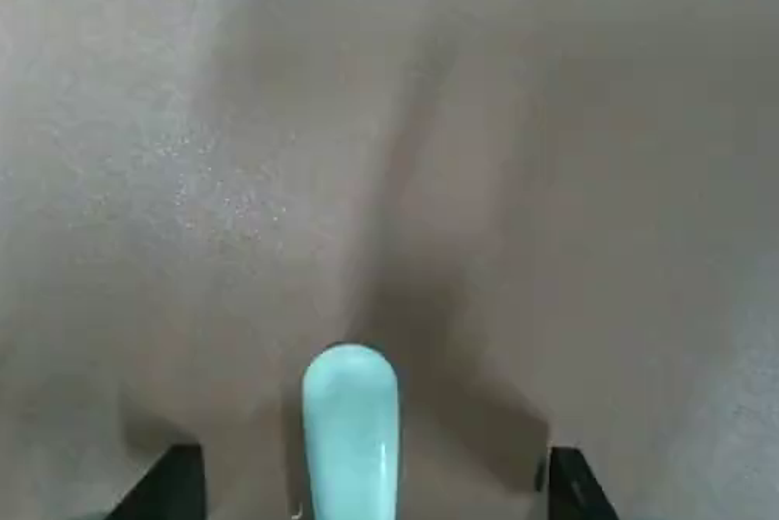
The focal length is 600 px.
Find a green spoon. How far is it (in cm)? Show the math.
Pixel: (354, 480)
Edges: (309, 485), (398, 485)
Size in pixels = 398 − 309 = 89 px
True size ≈ 2.1 cm
Depth = focal length × true size / size in pixels = 600 × 2.1 / 89 = 14.2 cm
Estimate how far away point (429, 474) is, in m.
0.145
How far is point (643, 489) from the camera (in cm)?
14.9
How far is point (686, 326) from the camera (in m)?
0.141
